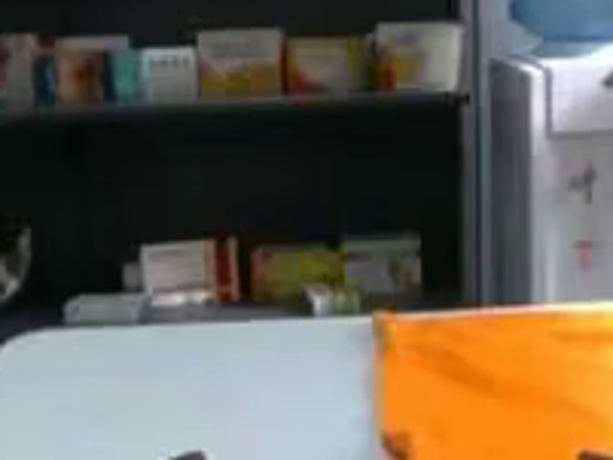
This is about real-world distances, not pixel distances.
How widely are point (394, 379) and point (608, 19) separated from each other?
1216 mm

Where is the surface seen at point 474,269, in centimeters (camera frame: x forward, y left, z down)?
(188.4, -31.8, 7.5)

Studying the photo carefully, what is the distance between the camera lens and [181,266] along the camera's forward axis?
6.181 feet

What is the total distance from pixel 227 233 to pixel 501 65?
2.036 ft

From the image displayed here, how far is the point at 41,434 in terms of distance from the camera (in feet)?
1.743

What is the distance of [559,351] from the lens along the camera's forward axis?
0.589m

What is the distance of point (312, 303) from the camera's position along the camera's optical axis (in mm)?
1763

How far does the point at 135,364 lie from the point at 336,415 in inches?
6.12

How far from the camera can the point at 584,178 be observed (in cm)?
158.6

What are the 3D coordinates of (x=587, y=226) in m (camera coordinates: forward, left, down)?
(1.616, -0.459, -0.005)

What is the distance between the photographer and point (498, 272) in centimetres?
180.4

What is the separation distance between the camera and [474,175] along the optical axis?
1861mm

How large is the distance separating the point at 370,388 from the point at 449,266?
1414 millimetres

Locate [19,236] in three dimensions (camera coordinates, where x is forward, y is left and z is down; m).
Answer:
(1.962, 0.551, 0.012)

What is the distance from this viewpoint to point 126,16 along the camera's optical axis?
189.6cm

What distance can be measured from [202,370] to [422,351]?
0.132 m

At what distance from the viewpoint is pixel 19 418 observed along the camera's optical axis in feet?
1.809

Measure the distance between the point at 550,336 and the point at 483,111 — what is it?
1.233 metres
